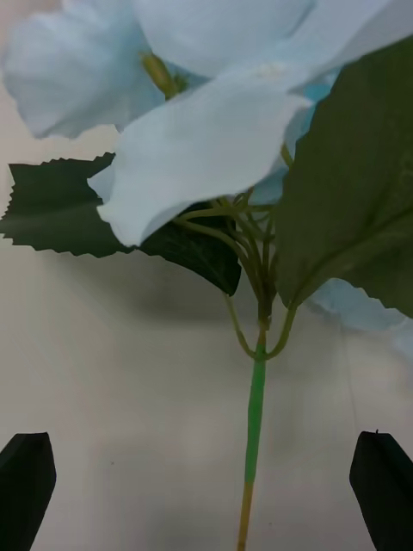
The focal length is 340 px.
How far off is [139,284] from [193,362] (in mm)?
43

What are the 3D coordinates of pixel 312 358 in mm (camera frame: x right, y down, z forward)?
(50, 38, 155)

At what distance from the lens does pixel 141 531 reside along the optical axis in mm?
141

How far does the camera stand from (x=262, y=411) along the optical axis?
150 millimetres

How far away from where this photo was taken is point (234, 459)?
0.15 meters

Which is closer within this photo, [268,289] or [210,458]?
[268,289]

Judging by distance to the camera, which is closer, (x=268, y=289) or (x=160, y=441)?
(x=268, y=289)

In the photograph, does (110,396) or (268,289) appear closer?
(268,289)

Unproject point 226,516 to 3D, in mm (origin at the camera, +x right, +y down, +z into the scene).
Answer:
(10, 104, 144)

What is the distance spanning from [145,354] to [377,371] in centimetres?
10.7

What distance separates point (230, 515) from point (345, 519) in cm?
5.1

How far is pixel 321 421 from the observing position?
0.498ft

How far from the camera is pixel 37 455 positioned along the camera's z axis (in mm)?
97

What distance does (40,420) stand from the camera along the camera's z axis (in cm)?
14.4

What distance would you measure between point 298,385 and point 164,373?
61 mm

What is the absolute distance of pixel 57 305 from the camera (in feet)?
0.49

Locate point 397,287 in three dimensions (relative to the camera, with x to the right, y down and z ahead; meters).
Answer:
(0.061, 0.004, 0.105)

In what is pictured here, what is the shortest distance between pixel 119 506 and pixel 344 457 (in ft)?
0.33

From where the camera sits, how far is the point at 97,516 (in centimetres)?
14.1

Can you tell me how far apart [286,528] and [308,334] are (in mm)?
84

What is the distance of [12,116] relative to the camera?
0.16 meters
